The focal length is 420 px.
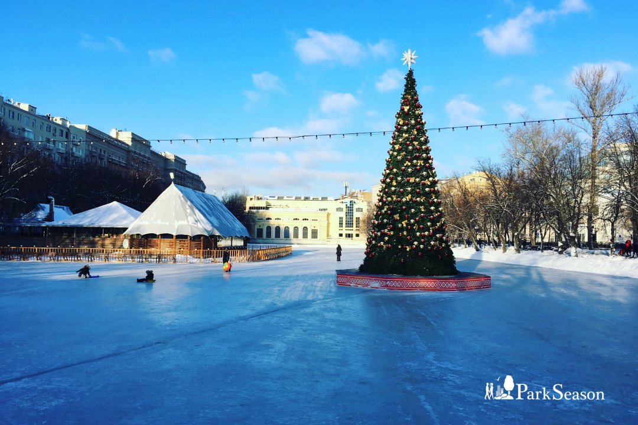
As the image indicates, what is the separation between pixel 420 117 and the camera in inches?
750

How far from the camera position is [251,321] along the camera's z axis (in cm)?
977

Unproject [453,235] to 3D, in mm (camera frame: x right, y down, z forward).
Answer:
(19725, 3425, 61719)

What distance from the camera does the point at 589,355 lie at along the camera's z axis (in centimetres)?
731

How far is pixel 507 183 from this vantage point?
138 feet

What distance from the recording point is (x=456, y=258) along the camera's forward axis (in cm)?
4244

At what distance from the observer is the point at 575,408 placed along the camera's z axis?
5.07 metres

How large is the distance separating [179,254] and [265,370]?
26.6m

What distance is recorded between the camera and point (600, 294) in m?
15.4

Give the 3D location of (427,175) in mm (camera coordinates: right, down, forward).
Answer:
(4769, -1650, 18500)

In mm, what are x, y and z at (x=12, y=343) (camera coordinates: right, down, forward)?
(-5622, 2397, 7703)

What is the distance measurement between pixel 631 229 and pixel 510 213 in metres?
11.7

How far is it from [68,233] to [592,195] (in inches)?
1727

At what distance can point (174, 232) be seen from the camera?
105ft

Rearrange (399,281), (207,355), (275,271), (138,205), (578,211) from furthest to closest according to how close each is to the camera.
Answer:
1. (138,205)
2. (578,211)
3. (275,271)
4. (399,281)
5. (207,355)

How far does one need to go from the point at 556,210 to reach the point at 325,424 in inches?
1450

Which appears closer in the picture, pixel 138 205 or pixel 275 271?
pixel 275 271

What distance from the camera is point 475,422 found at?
4.59 metres

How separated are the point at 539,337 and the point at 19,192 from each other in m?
46.6

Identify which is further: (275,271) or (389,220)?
(275,271)

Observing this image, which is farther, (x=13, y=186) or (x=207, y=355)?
(x=13, y=186)

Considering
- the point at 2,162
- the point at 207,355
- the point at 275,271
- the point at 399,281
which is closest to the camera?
the point at 207,355

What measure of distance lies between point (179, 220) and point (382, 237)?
2018 cm
